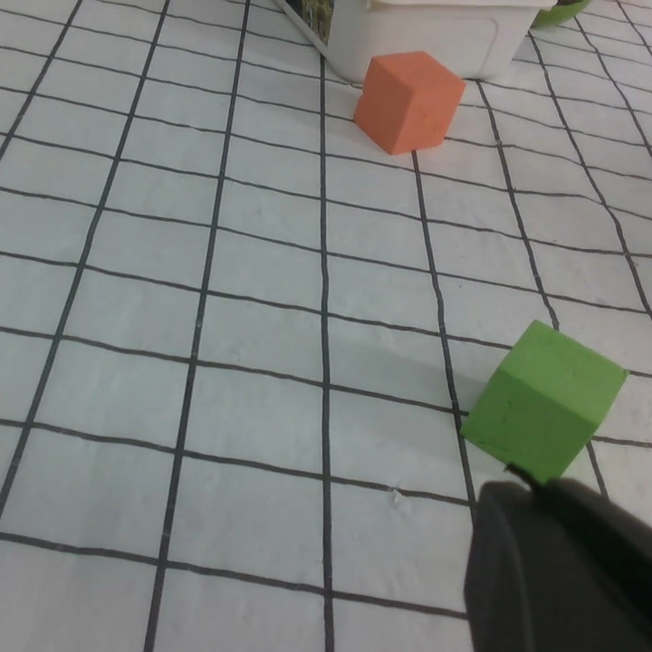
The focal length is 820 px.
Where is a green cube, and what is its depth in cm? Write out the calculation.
Pixel: (555, 383)
Endpoints: (508, 463), (579, 344)
Apparent size = sqrt((579 - 508)^2 + (463 - 344)^2) = 139 px
Real size ≈ 4.6 cm
Depth = focal length * real size / apparent size = 820 * 4.6 / 139 = 27.1 cm
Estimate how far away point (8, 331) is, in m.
0.287
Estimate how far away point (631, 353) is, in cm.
33.4
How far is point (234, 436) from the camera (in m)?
0.268
